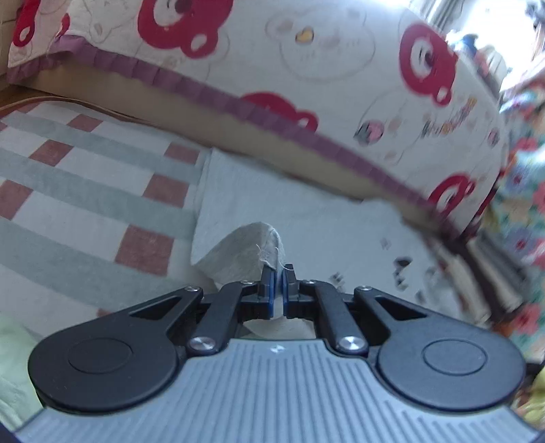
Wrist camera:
How far off is the striped blanket at x=85, y=191 from whoever took this picture?
29.3 cm

How far does the camera sit from the pale shirt at x=307, y=218?
50.7 cm

Which of pixel x=446, y=108 and the bear-print cushion at x=307, y=61 is at the greater distance from the camera?
Pixel x=446, y=108

What distance separates pixel x=180, y=275 from the camera?
28.1 cm

